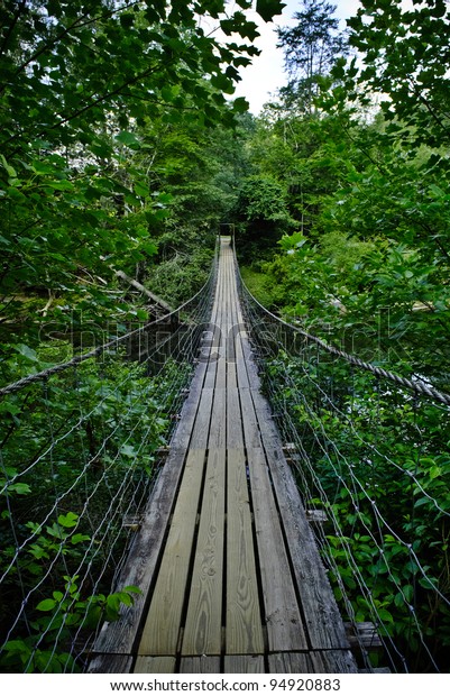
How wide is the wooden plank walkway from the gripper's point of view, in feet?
3 ft
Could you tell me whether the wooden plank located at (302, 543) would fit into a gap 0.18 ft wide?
No
